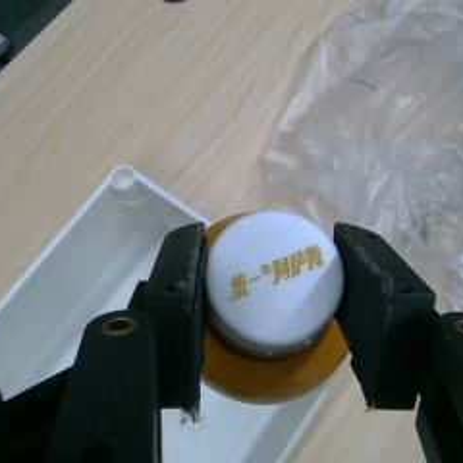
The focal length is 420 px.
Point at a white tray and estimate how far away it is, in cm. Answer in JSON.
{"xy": [83, 274], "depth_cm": 33.5}
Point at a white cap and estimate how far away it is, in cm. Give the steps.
Pixel: (274, 276)
Endpoints: (274, 211), (274, 355)
Size in the image = 355 - 211 = 144 px
Physical size ≈ 3.2 cm
Depth = focal length × physical size / size in the image = 420 × 3.2 / 144 = 9.3 cm
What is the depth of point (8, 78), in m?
0.432
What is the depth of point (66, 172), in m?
0.392
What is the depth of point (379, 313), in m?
0.076
